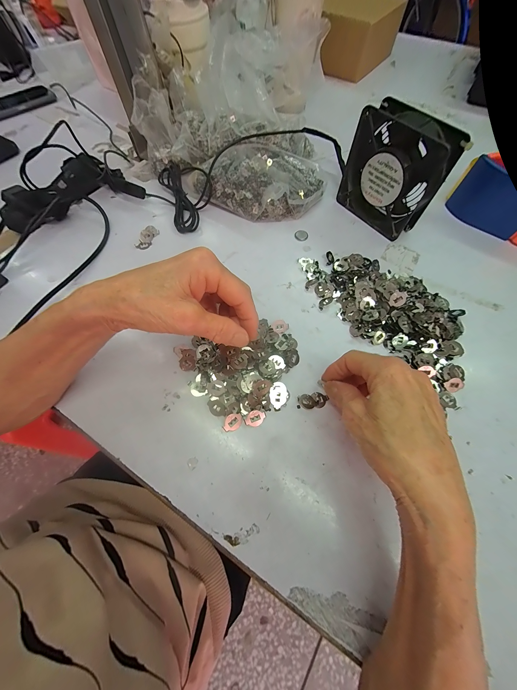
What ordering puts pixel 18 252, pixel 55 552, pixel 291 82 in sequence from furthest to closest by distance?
pixel 291 82 → pixel 18 252 → pixel 55 552

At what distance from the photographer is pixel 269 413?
0.24m

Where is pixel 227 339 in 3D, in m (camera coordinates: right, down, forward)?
(-0.026, -0.005, 0.201)

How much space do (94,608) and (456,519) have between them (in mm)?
308

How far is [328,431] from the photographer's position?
0.775 ft

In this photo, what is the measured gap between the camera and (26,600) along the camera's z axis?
0.19m

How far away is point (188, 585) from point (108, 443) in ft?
0.74

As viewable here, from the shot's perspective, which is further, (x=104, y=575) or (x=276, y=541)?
(x=104, y=575)

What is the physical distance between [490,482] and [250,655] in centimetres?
97.7

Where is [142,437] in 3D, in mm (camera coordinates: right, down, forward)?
(-112, 89, 234)

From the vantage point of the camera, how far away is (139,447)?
22.9 centimetres

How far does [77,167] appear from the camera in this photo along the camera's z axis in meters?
0.37

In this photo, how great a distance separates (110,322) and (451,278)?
0.40m

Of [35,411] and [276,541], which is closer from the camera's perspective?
[276,541]

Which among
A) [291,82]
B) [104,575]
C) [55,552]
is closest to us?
[55,552]

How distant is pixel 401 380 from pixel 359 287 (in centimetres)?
17.6

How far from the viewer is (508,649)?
177 mm

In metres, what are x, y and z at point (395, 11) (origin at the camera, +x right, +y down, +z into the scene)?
(0.304, -0.737, 0.536)

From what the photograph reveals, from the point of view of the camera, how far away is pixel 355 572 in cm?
19.1

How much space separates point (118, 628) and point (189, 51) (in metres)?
0.76

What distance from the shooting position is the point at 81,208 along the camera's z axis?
0.39m

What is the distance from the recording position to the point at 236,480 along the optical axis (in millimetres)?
219

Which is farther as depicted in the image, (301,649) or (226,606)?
(301,649)
